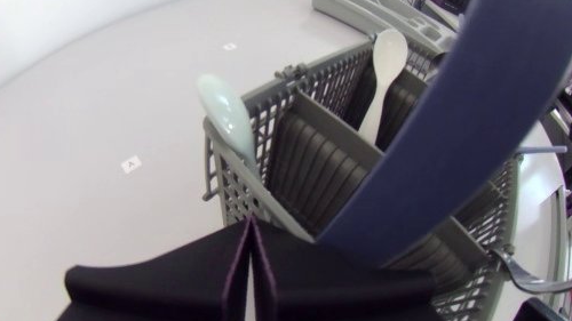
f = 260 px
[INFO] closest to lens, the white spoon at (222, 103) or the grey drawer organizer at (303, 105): white spoon
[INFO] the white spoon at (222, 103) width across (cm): 1.3
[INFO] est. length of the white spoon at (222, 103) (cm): 3.9
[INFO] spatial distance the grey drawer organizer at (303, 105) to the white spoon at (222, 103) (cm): 5.9
